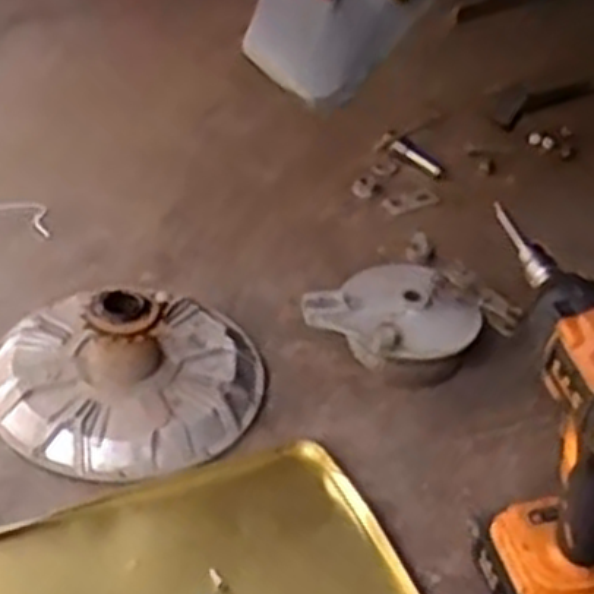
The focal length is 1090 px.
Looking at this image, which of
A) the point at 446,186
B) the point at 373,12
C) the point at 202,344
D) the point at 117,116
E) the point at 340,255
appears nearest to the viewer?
the point at 373,12

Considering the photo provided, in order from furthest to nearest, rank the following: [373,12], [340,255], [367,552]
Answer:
[340,255] → [367,552] → [373,12]

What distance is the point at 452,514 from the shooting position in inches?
32.72

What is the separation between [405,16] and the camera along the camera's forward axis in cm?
68.9

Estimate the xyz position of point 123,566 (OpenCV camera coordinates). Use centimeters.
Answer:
(-12.3, 19.2, 76.7)

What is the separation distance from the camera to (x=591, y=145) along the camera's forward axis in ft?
4.477

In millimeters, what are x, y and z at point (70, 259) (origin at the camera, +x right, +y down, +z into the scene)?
(-214, -34, 1049)

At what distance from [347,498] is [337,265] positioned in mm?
302

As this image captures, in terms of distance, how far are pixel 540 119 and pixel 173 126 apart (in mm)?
451

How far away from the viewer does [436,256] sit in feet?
3.685

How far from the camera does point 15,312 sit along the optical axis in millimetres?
995

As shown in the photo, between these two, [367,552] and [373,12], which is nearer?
[373,12]

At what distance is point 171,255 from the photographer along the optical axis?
1.078 meters

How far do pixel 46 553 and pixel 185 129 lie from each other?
0.663 meters

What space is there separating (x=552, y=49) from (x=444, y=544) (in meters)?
0.768

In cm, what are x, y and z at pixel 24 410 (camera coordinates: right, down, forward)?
(-21.4, 8.9, 86.1)

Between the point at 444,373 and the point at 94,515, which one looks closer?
the point at 94,515

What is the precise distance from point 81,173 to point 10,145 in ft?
0.351

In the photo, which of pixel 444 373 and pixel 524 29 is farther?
pixel 524 29

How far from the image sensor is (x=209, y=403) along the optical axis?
0.875 metres

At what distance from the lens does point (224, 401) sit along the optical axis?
882 mm

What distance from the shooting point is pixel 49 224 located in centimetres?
109.0

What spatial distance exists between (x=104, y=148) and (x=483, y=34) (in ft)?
1.686
